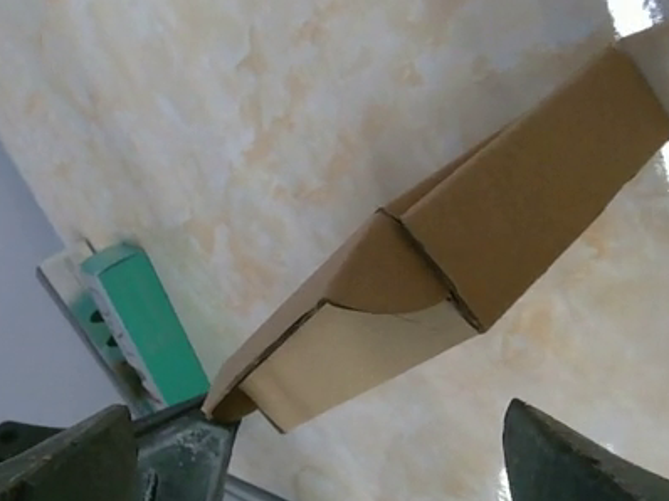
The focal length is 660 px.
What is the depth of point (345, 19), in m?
0.218
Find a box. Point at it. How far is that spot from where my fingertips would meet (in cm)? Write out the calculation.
Where the fingertips would meet: pixel (321, 414), depth ~ 14.9 cm
Box: pixel (447, 256), depth ~ 12.1 cm
Forward = object depth - fingertip depth = 12.1 - 14.9 = -2.8 cm
Right of the fingertips ~ 2.4 cm
Down from the fingertips ~ -3.3 cm
Total distance = sqrt(forward**2 + right**2 + down**2) = sqrt((-2.8)**2 + 2.4**2 + (-3.3)**2) = 4.9 cm
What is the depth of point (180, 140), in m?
0.351
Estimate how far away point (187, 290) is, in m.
0.470
